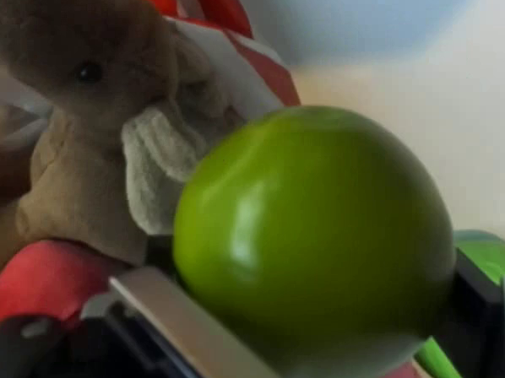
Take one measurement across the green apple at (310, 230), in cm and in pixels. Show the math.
Actual size ~ 6.1 cm
Edge pixels: (215, 148), (429, 334)
Size in the image = sqrt((429 - 215)**2 + (334 - 148)**2) = 284 px
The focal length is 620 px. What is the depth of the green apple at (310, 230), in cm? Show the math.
Depth = focal length * actual size / size in the image = 620 * 6.1 / 284 = 13.3 cm
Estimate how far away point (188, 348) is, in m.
0.097
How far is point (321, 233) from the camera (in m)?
0.123
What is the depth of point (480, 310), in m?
0.133
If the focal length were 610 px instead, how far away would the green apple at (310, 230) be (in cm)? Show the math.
Depth = focal length * actual size / size in the image = 610 * 6.1 / 284 = 13.1 cm
